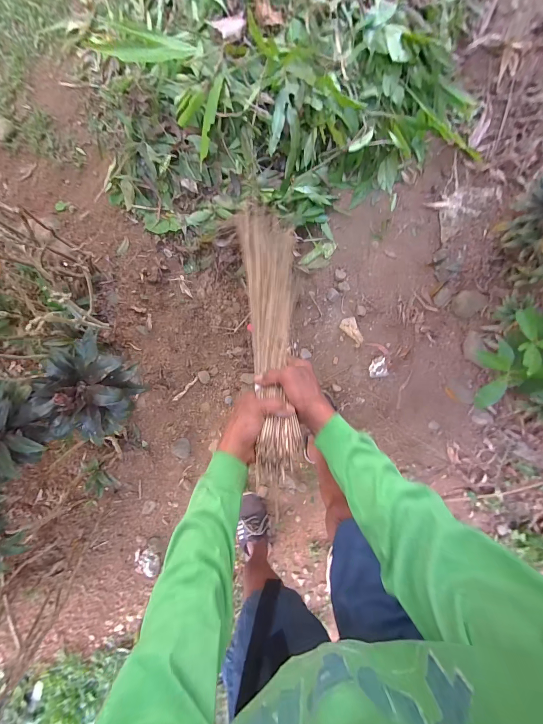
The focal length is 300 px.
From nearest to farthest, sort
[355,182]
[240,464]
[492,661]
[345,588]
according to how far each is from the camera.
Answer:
[492,661], [240,464], [345,588], [355,182]

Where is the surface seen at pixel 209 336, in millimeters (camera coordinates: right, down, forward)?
(-225, -93, 1081)

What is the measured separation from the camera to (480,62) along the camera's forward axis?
0.90m

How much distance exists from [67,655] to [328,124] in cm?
203.1

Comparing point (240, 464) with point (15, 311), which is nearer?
point (240, 464)

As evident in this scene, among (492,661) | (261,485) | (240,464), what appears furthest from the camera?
(261,485)

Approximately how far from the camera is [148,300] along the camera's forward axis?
107.8cm

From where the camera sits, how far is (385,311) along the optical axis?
3.417ft

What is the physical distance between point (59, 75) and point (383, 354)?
149.4 cm

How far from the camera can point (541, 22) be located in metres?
0.86

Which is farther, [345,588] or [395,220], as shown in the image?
[395,220]

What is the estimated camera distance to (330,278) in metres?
1.03

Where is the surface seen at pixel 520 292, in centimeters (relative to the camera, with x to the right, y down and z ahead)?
(66.9, -18.7, 80.5)

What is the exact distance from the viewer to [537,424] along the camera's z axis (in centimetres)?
94.1

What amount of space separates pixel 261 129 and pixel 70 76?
0.76 meters

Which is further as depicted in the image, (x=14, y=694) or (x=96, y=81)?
(x=14, y=694)

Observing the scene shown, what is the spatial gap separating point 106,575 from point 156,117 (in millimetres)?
1585

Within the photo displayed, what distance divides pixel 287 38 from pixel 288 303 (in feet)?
2.28

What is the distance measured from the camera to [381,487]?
0.36 metres

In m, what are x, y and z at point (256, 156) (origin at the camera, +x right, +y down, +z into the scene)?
(-0.043, -0.603, 0.880)

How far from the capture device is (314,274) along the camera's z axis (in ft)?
3.43

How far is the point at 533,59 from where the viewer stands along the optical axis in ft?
2.90

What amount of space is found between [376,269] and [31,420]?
1022mm
